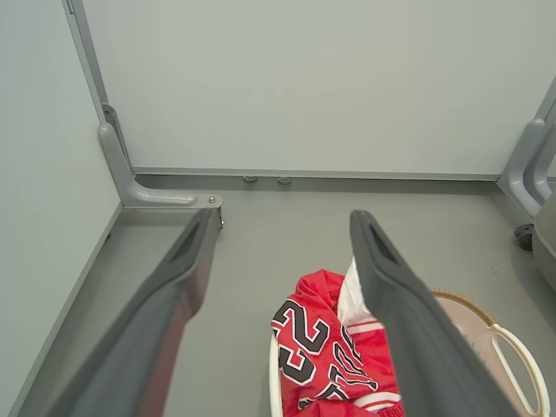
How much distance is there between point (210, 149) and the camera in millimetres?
838

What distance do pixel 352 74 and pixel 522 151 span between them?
49.6 cm

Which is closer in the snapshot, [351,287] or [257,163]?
[351,287]

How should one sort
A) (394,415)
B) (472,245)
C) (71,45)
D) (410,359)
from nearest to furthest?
(410,359) < (394,415) < (71,45) < (472,245)

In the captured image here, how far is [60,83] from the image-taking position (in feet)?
1.709

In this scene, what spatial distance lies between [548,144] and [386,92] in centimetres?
45.7

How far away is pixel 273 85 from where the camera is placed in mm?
741

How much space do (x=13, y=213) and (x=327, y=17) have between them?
638 millimetres

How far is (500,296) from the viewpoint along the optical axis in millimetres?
667

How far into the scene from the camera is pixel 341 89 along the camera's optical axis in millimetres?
747

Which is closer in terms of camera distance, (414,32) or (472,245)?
(414,32)

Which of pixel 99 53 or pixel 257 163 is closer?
pixel 99 53

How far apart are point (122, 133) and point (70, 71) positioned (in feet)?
0.880

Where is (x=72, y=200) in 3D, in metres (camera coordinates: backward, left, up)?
(-0.553, 0.351, 0.014)

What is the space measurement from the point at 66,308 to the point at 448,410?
24.15 inches

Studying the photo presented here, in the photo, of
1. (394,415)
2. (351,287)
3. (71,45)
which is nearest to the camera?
(394,415)

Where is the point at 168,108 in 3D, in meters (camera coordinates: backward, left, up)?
(-0.772, 0.254, 0.235)

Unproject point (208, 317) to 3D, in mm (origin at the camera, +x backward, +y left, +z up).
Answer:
(-620, 133, -209)

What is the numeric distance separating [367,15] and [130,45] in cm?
48.8

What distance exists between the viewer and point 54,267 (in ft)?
1.629

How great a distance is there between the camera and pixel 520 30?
670 millimetres

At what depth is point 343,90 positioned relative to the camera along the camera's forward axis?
0.747 m

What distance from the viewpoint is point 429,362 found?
65mm
